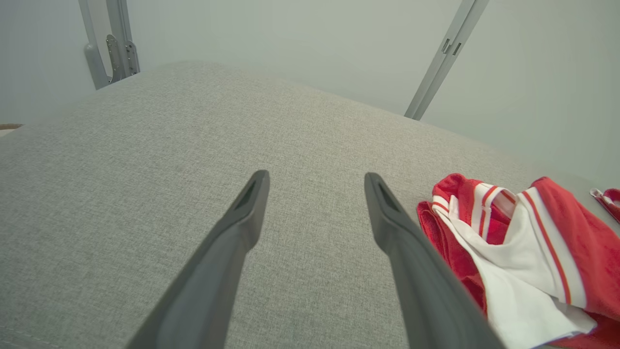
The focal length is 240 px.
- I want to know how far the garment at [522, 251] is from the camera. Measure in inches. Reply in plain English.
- From where the picture was taken, the garment at [522, 251] is about 7.2 inches away.
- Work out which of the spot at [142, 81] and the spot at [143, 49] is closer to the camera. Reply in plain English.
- Weighing the spot at [142, 81] against the spot at [143, 49] for camera distance, the nearer is the spot at [142, 81].
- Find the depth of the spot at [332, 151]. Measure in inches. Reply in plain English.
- The spot at [332, 151] lies at roughly 11.6 inches from the camera.
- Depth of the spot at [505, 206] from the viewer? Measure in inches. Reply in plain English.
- The distance between the lens and the spot at [505, 206] is 7.9 inches.
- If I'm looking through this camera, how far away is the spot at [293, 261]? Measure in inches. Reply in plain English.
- The estimated depth of the spot at [293, 261] from the camera is 7.3 inches.
